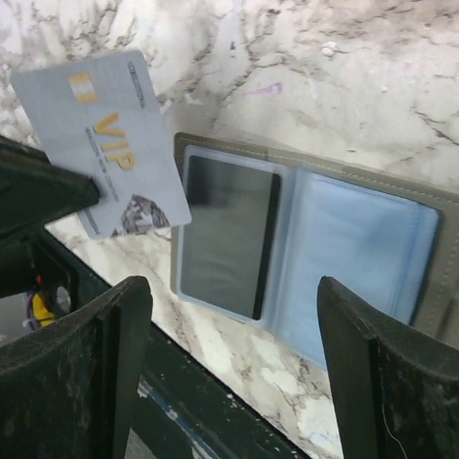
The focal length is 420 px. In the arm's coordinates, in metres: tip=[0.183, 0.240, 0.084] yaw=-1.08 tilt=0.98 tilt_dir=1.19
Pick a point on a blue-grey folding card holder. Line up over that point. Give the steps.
Blue-grey folding card holder: at (302, 219)
Where the gripper would land: (330, 253)
Offset right in the picture: about -0.016 m
Offset up in the picture: about 0.015 m
Picture right, in the arm's axes = (cos(yaw), sin(yaw)) = (cos(-1.08), sin(-1.08)) = (0.471, -0.882)
Picture up, in the arm's axes = (-sin(yaw), cos(yaw)) = (0.882, 0.471)
Move = offset right * picture right + offset up * picture up = -0.016 * (0.471, -0.882) + 0.015 * (0.882, 0.471) = (0.006, 0.021) m
New position = tip + move = (0.183, 0.240) + (0.006, 0.021) = (0.189, 0.261) m
Distance to move = sqrt(0.006^2 + 0.021^2) = 0.022 m
Lined up before the move (within 0.02 m)? 0.022 >= 0.02, so no
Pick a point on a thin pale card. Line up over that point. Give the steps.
Thin pale card: at (88, 100)
Where the gripper would land: (330, 253)
Offset right in the picture: about -0.064 m
Offset up in the picture: about 0.068 m
Picture right, in the arm's axes = (cos(yaw), sin(yaw)) = (cos(-1.08), sin(-1.08)) = (0.471, -0.882)
Picture up, in the arm's axes = (-sin(yaw), cos(yaw)) = (0.882, 0.471)
Move = offset right * picture right + offset up * picture up = -0.064 * (0.471, -0.882) + 0.068 * (0.882, 0.471) = (0.030, 0.088) m
New position = tip + move = (0.183, 0.240) + (0.030, 0.088) = (0.213, 0.328) m
Distance to move = sqrt(0.030^2 + 0.088^2) = 0.093 m
Lined up before the move (within 0.02 m)? 0.093 >= 0.02, so no
